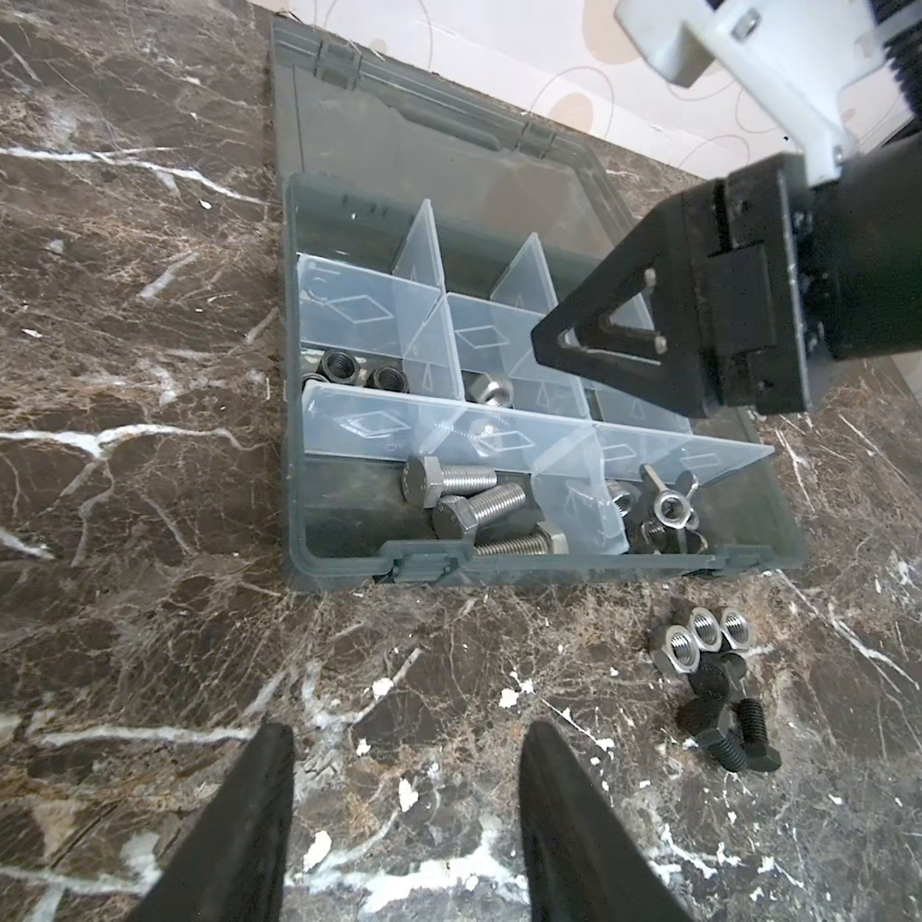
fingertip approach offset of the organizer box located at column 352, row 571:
93 mm
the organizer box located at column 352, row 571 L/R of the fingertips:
left
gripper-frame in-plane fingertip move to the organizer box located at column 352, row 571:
left 18 mm and down 33 mm
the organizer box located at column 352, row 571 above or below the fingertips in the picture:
above
